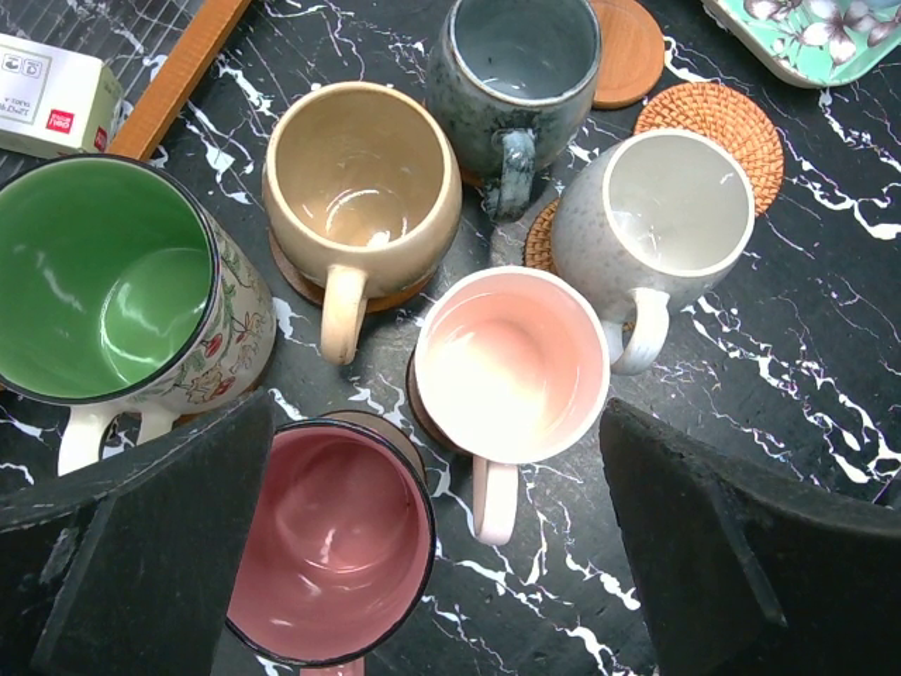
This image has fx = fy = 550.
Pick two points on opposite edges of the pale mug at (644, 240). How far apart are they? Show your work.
Real size ≈ 8.7 cm
Endpoints: (573, 180), (704, 291)
Size in the image = √((704 - 573)² + (291 - 180)²) = 172 px
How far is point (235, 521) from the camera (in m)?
0.125
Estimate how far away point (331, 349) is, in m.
0.260
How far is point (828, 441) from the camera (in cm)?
35.0
